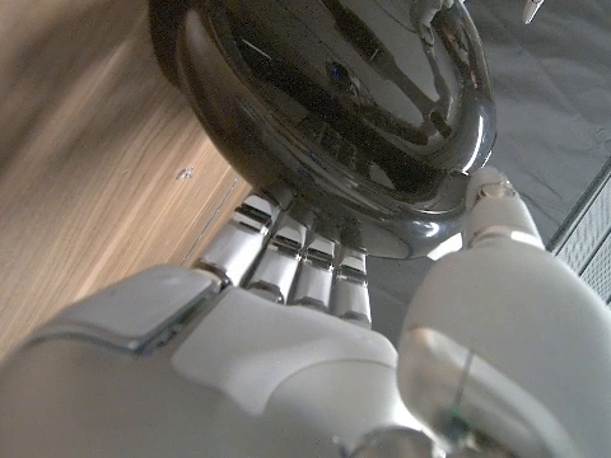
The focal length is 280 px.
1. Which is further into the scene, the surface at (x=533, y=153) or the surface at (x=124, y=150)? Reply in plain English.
The surface at (x=533, y=153) is farther.
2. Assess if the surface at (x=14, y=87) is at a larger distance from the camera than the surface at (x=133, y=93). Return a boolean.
False
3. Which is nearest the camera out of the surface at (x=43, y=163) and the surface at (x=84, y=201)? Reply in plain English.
The surface at (x=43, y=163) is the nearer one.
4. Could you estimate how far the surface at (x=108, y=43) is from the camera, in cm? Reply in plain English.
Maybe 15.5cm.
